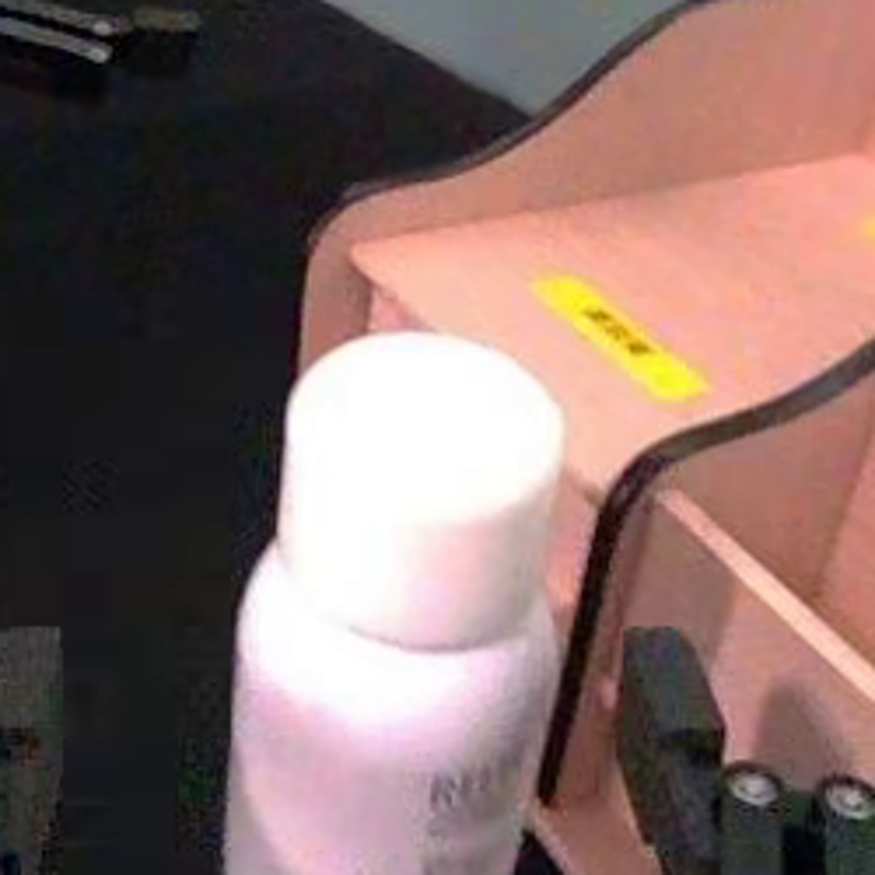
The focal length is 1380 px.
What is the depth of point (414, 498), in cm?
16.2
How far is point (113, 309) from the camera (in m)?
0.460
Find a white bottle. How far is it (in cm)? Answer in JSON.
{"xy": [400, 645], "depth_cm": 17.2}
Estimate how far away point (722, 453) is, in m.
0.252
